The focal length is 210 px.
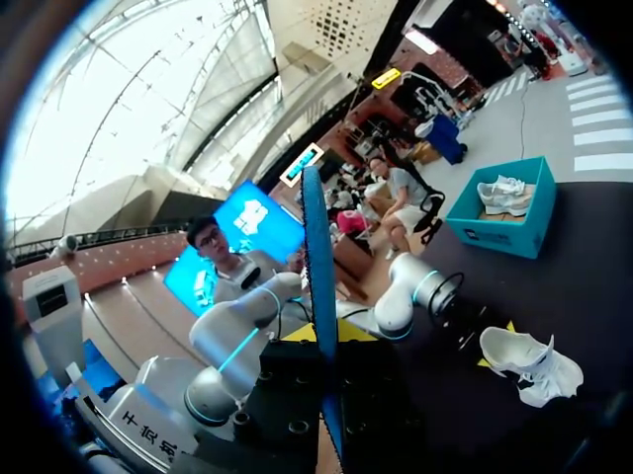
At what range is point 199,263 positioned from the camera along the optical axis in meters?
1.25

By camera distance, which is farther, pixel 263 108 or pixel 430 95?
pixel 263 108

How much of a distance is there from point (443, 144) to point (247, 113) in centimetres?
503.0

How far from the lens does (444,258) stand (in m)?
0.77

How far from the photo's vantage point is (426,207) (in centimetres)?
184.3

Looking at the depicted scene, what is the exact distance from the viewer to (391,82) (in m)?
4.48

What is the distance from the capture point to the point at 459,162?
2.94m

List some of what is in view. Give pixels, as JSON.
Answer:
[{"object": "shoe", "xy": [530, 360]}]

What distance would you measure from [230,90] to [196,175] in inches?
101.40

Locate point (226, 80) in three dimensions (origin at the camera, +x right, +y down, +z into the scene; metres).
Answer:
(-2.449, -3.857, 3.343)

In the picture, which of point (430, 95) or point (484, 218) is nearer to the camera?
point (484, 218)

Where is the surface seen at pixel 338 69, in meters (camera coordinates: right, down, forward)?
(0.257, -5.336, 4.756)

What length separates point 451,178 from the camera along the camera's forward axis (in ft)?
9.59

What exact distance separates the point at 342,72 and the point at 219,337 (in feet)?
23.62

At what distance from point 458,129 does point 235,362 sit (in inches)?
164.21

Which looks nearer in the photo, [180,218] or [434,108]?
[434,108]

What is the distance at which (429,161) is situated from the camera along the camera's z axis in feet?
13.65

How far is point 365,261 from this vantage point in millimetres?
3261
